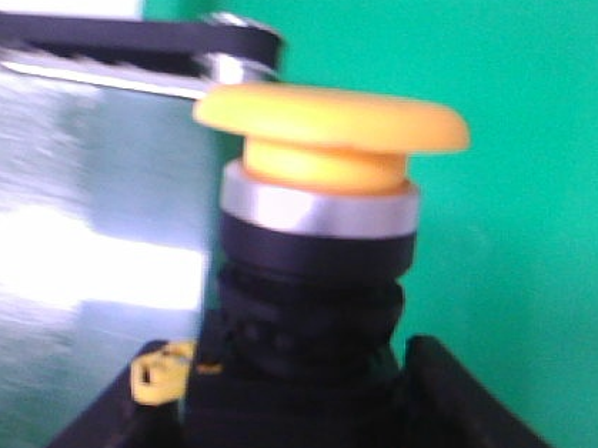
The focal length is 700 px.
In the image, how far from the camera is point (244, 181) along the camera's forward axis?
9.9 cm

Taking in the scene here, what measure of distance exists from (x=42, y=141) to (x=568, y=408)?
8.29 inches

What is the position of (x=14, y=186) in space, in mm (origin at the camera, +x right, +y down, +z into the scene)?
(-84, -11, 208)

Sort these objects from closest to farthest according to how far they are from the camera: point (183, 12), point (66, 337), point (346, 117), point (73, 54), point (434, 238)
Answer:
1. point (346, 117)
2. point (66, 337)
3. point (73, 54)
4. point (183, 12)
5. point (434, 238)

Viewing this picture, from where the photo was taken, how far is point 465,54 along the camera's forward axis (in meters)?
0.28

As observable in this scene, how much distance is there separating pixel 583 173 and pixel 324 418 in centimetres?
22.1

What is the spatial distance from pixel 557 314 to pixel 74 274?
0.18 m

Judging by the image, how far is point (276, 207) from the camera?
96mm

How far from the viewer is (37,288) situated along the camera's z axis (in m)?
0.21

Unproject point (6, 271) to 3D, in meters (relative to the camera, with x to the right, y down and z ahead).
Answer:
(-0.086, 0.014, 0.206)

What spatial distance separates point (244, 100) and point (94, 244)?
12.6cm

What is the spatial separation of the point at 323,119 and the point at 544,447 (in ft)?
0.15

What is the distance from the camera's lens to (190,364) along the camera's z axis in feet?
0.34

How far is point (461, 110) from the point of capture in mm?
283

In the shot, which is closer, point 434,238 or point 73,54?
point 73,54

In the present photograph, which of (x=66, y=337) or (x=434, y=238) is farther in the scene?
(x=434, y=238)

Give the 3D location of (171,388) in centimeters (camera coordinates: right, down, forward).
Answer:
(-1.7, 2.2, 9.6)

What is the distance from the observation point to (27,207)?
20.8 centimetres

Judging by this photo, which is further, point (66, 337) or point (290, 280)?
point (66, 337)

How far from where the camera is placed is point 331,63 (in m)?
0.28

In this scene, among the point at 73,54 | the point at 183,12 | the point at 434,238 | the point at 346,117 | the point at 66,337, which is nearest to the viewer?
the point at 346,117

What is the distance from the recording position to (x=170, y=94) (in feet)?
0.70

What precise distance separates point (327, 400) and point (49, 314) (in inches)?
5.24
